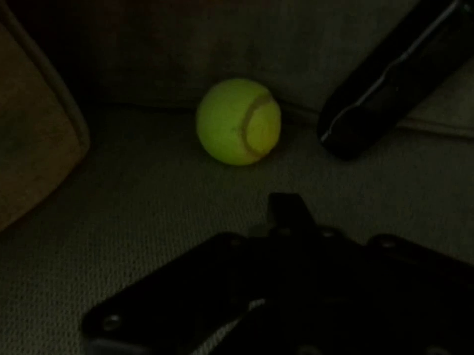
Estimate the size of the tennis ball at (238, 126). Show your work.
Real size ≈ 6.0 cm
Opposite edges: (238, 78), (238, 165)
Size in the image = 165 - 78 = 87 px
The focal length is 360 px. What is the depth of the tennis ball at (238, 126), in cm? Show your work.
Depth = focal length × real size / size in the image = 360 × 6.0 / 87 = 24.8 cm
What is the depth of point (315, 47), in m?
0.24
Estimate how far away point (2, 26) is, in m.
0.20
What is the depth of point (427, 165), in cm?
26.4
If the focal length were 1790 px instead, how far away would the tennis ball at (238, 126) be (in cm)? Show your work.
Depth = focal length × real size / size in the image = 1790 × 6.0 / 87 = 123.4 cm
